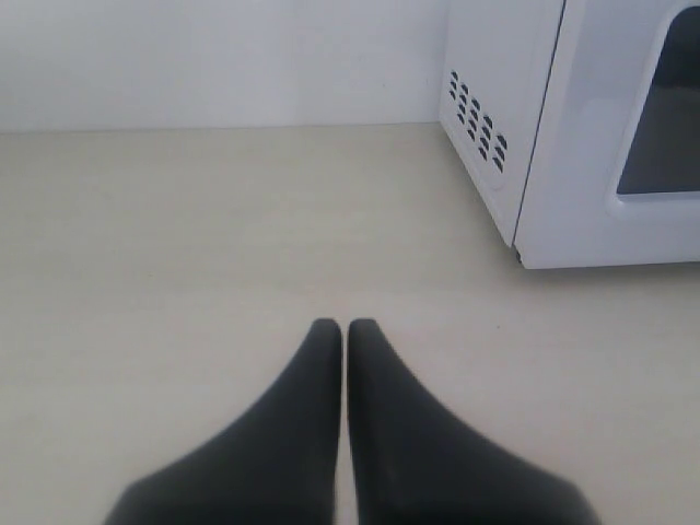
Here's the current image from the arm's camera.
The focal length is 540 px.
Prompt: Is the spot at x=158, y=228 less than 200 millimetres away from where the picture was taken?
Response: no

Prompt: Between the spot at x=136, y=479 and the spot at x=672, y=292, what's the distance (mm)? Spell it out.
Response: three hundred eighty-five millimetres

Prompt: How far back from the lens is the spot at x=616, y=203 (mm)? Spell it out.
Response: three hundred seventy millimetres

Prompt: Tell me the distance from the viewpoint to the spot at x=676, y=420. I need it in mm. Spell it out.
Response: three hundred sixteen millimetres

